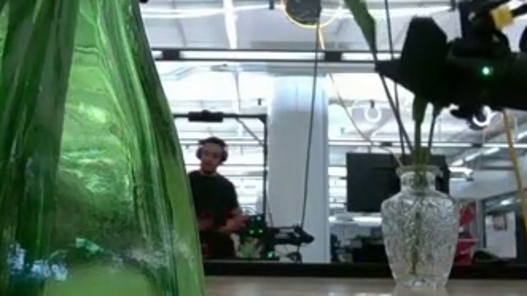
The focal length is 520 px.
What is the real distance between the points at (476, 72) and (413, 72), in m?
0.07
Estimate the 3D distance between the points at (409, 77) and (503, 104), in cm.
10.3
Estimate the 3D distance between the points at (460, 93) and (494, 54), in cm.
4.7
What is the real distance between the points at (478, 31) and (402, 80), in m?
0.10
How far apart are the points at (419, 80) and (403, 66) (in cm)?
2.1
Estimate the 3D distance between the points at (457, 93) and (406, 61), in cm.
8.0
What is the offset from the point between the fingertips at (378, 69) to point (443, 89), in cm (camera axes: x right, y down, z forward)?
4.7, 4.1, -8.0
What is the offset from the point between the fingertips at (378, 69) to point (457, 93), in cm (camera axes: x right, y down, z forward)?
6.0, 4.5, -8.4
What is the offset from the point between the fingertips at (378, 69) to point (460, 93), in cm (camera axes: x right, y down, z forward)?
6.2, 4.6, -8.7
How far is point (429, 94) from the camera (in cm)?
58.7
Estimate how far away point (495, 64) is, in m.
0.51
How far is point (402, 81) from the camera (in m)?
0.52
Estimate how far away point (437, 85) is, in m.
0.55
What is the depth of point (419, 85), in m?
0.51
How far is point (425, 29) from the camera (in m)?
0.49
